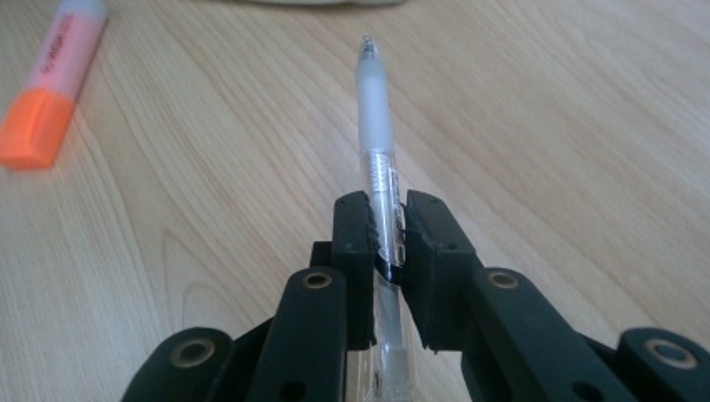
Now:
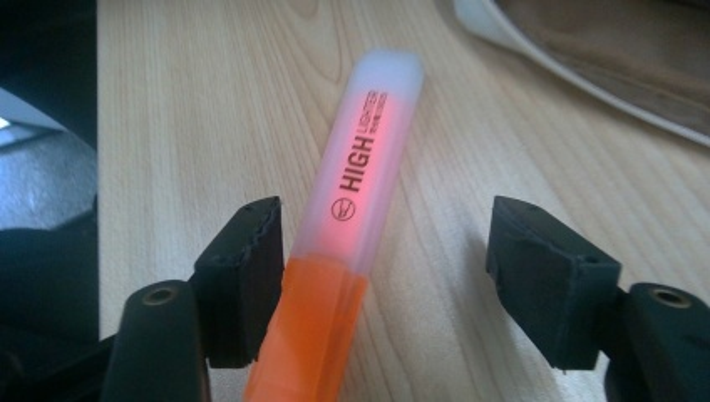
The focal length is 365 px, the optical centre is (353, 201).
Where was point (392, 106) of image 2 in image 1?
[76, 17]
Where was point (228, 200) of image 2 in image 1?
out of view
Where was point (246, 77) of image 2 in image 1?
out of view
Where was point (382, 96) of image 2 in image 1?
[71, 14]
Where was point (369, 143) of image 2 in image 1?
[61, 36]
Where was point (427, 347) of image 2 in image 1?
[106, 122]
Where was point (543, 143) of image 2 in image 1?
[174, 23]
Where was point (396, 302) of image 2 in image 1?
[90, 109]
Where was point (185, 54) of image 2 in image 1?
out of view
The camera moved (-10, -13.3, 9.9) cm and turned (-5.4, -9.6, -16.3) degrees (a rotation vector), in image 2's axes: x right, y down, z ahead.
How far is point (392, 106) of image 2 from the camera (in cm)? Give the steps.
In image 1: (76, 17)
Lens distortion: small
Corrected for the turn = (76, 17) rotated by (5.4, 9.6, 16.3) degrees = (211, -69)
Parallax in x = 211 - 392 = -181 px
Pixels from centre = 211 - 353 = -142 px
Depth = (focal length * move right - pixels from centre * move ahead) / parallax = (365 * (-10) - (-142) * 9.9) / (-181) = (-3650 - (-1405.8)) / (-181) = -2244.2 / (-181) = 12.4 cm
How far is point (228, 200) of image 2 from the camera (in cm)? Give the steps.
In image 1: out of view, so can't triangulate
Depth ≈ 12.9 cm
